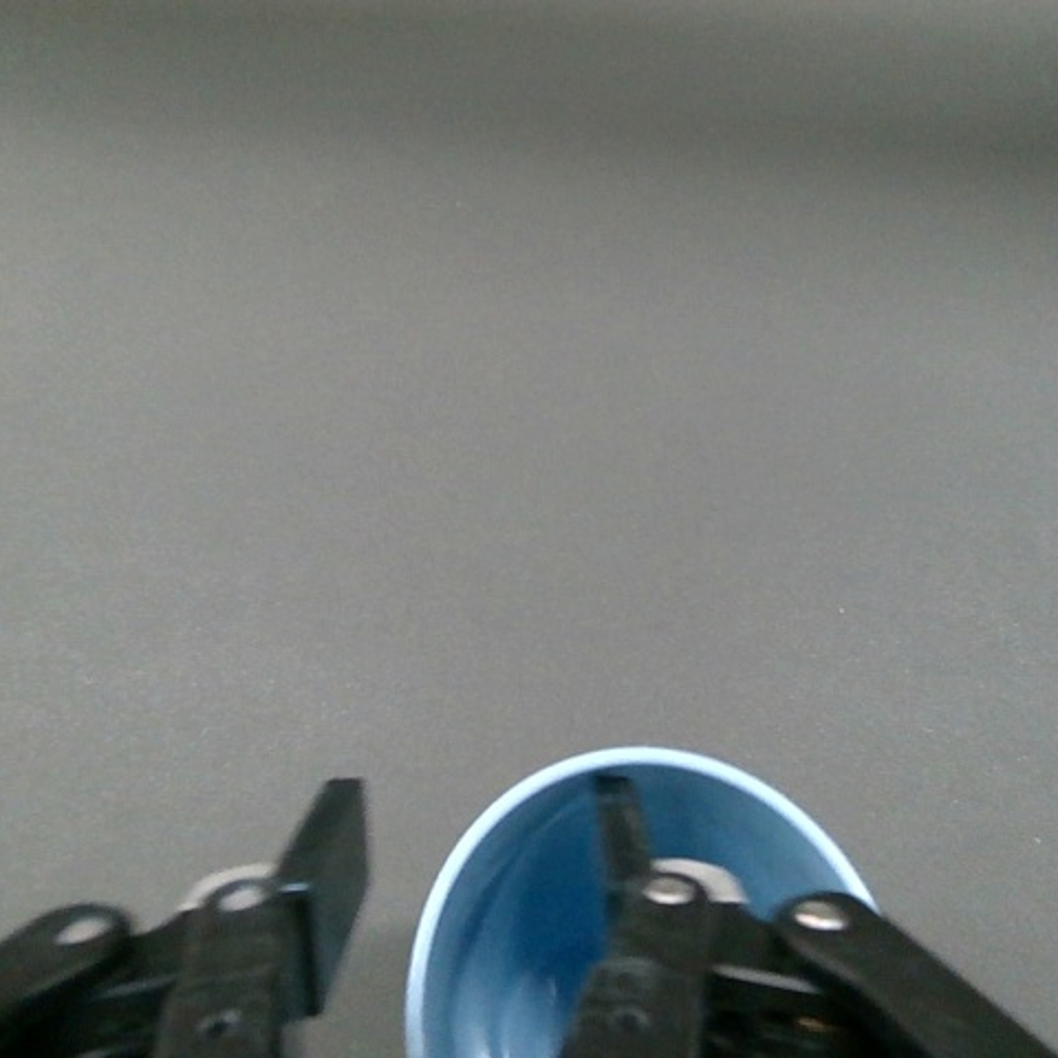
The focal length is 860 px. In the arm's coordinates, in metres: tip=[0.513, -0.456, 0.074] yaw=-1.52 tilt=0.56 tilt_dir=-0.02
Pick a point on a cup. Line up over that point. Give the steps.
Cup: at (510, 942)
Spot straight below the gripper: (481, 866)
Gap right in the picture ~ 0.005 m
Gap up in the picture ~ -0.013 m
Picture right, in the arm's axes = (cos(yaw), sin(yaw)) = (cos(-1.52), sin(-1.52)) = (0.051, -0.999)
Picture up, in the arm's axes = (-sin(yaw), cos(yaw)) = (0.999, 0.051)
Move = gap right * picture right + gap up * picture up = 0.005 * (0.051, -0.999) + (-0.013) * (0.999, 0.051) = (-0.013, -0.006) m
Goal = tip + move = (0.513, -0.456) + (-0.013, -0.006) = (0.500, -0.462) m
Distance to move = sqrt((-0.013)**2 + (-0.006)**2) = 0.014 m
Lined up already (within 0.02 m)? 0.014 < 0.02, so yes
